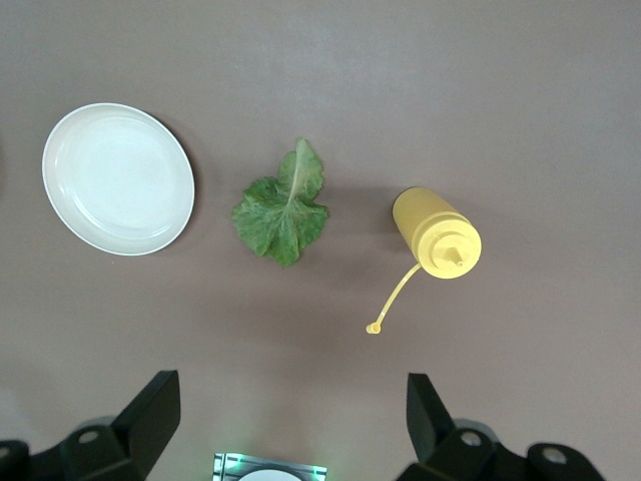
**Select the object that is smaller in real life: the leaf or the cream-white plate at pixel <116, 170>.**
leaf

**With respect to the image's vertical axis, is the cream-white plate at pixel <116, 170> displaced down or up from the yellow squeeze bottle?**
up

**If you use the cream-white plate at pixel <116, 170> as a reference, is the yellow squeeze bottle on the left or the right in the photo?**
right

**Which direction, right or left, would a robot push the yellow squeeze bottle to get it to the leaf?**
left

